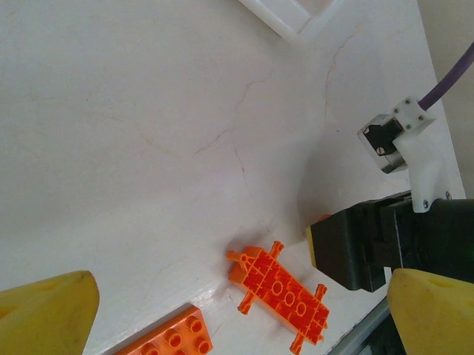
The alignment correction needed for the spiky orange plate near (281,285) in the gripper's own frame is 1.3 inches to the right and 4.1 inches down.
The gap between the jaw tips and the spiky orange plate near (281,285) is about 5.8 inches.
